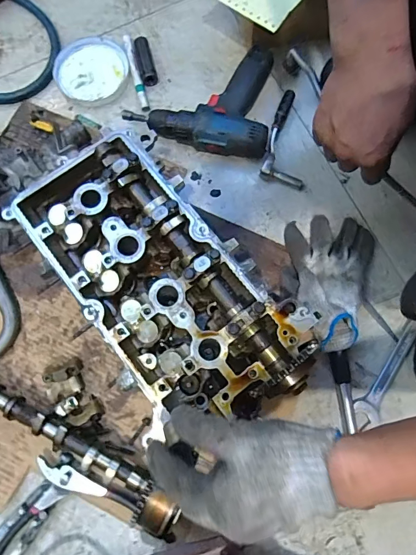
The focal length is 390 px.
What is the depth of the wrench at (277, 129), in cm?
60.9
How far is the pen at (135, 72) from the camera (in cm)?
64.3
